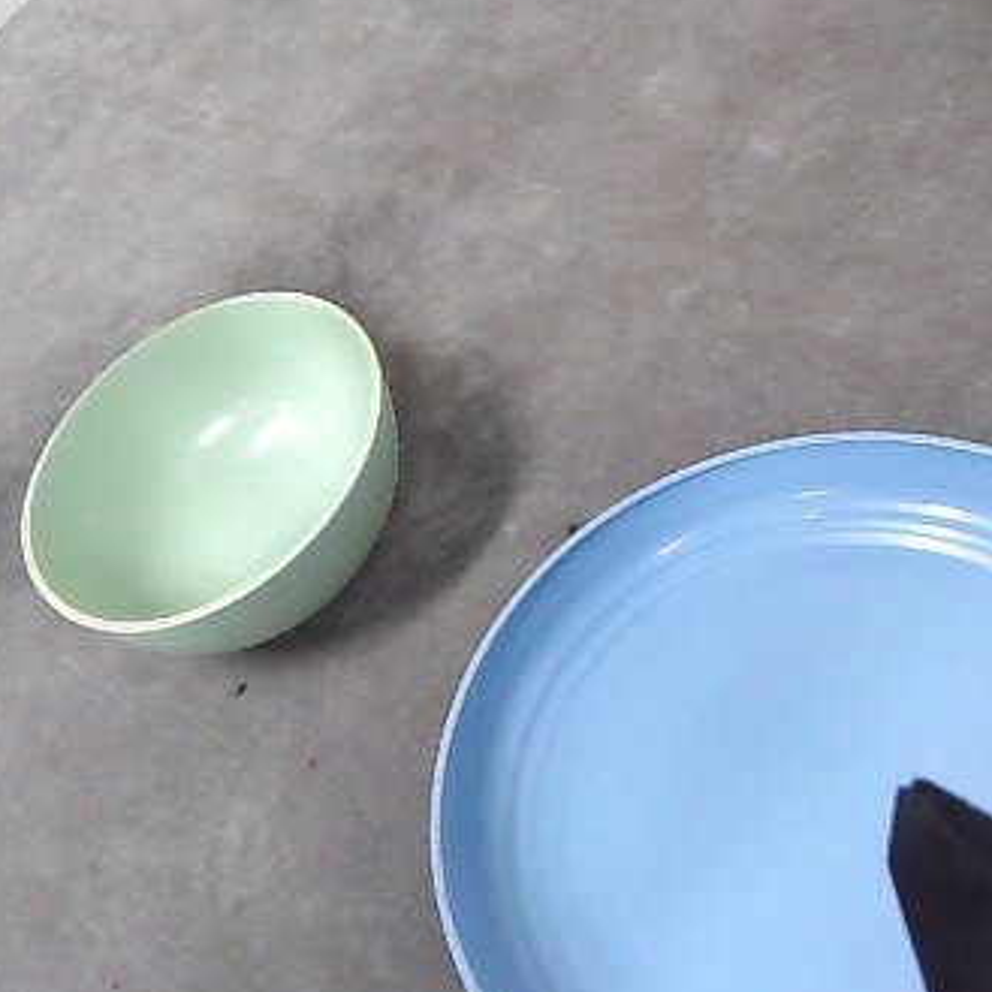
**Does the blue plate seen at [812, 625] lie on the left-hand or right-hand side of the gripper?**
Right.

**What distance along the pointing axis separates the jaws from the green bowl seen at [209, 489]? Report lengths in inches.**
14.7 inches.

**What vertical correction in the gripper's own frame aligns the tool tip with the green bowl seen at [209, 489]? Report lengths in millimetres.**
108 millimetres down.

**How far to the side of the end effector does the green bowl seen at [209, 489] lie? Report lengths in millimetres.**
69 millimetres to the left.

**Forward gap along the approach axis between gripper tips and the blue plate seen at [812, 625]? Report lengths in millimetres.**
229 millimetres.

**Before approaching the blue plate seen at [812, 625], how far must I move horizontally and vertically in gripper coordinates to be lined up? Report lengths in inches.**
4.5 inches to the right / 3.7 inches down.

